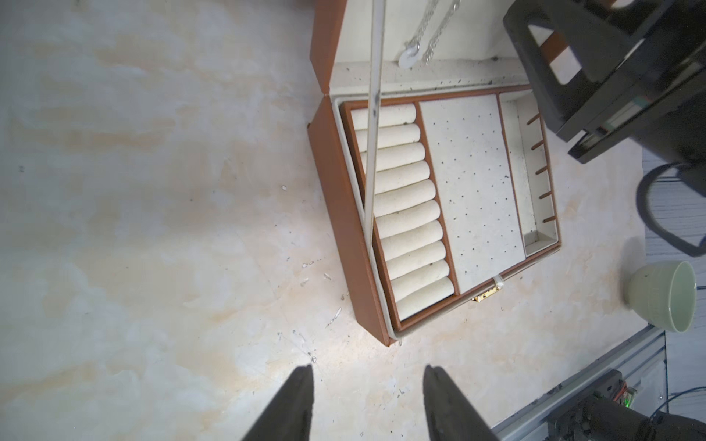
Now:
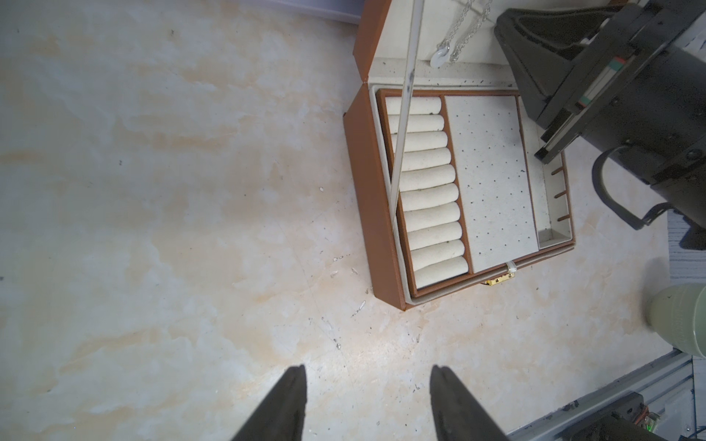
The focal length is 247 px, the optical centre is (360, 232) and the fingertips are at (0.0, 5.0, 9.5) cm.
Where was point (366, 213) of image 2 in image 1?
[336, 226]
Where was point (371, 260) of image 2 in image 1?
[345, 264]
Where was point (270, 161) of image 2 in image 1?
[219, 158]
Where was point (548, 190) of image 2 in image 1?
[533, 191]
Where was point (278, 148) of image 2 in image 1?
[228, 143]
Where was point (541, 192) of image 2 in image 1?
[526, 192]
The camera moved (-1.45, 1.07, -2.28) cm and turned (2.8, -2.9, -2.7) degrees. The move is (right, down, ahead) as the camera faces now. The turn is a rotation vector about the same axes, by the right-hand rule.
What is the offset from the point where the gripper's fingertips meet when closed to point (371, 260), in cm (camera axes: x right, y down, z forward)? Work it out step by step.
In image 1: (345, 264)
Lens distortion: small
Without the rotation = (345, 264) rotated by (-2.8, 2.9, 2.7) degrees = (356, 276)
Parallax in y = 276 - 260 = 16 px
Pixels from centre = 276 - 232 = 44 px
Depth = (focal length × move down - pixels from centre × move ahead) / parallax = (247 × 1.07 - 44 × (-2.28)) / 16 = (264.29 - (-100.32)) / 16 = 364.61 / 16 = 22.8 cm
Right of the camera ≈ 1.0 cm
Down from the camera ≈ 2.4 cm
From the fingertips = (right, down, depth) - fingertips = (1.0, 2.4, 22.8) - (0.0, 5.0, 9.5) = (1.0, -2.6, 13.3) cm
Between the fingers? no
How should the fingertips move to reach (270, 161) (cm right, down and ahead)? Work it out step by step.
In image 1: (219, 158)
Lens distortion: small
Without the rotation = (219, 158) rotated by (-2.8, 2.9, 2.7) degrees = (240, 167)
Parallax in x = 240 - 270 = -30 px
Pixels from centre = 240 - 360 = -120 px
Depth = (focal length × move right - pixels from centre × move ahead) / parallax = (247 × (-1.45) - (-120) × (-2.28)) / (-30) = (-358.15 - 273.6) / (-30) = -631.75 / (-30) = 21.1 cm
Right of the camera ≈ -7.8 cm
Down from the camera ≈ -5.7 cm
From the fingertips = (right, down, depth) - fingertips = (-7.8, -5.7, 21.1) - (0.0, 5.0, 9.5) = (-7.8, -10.7, 11.6) cm
Between the fingers? no
